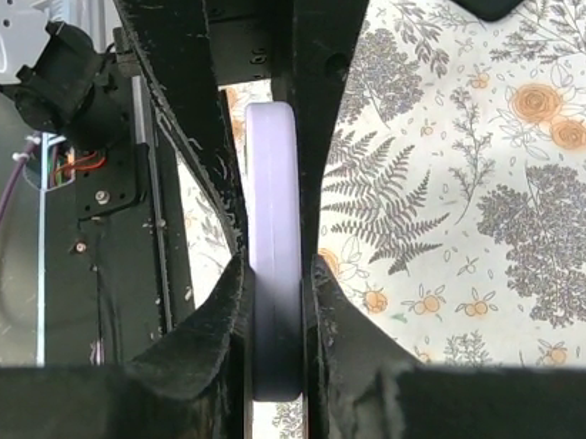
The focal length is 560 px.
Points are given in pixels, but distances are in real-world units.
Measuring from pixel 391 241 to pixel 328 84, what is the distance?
0.32m

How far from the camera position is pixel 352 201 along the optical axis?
1.619 feet

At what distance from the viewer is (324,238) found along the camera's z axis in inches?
19.21

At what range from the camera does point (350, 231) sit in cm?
48.4

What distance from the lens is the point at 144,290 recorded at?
51.7cm

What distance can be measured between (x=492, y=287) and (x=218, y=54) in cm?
32.2

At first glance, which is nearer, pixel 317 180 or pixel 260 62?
pixel 317 180

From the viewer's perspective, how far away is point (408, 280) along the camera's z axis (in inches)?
17.89

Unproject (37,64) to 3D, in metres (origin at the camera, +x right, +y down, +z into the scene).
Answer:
(-0.216, -0.131, 0.461)

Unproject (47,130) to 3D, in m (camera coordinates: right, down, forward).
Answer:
(-0.229, -0.083, 0.514)

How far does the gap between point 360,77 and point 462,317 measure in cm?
24.8

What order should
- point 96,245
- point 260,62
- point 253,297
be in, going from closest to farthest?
point 253,297, point 260,62, point 96,245

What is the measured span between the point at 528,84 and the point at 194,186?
0.32 metres

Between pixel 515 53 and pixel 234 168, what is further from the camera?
pixel 515 53

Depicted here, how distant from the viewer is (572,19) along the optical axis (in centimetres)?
50.0

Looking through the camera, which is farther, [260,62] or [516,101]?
[516,101]

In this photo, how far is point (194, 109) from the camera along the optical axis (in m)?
0.15

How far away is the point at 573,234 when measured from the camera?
43.1 centimetres

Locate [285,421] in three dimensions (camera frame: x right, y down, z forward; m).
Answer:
(-0.006, 0.157, 0.440)

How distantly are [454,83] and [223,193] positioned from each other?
395 mm

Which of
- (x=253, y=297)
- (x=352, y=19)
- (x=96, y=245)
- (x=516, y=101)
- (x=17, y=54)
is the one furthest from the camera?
(x=96, y=245)

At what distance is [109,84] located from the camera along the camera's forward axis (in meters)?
0.61

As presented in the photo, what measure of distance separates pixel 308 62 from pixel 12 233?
20.99 inches
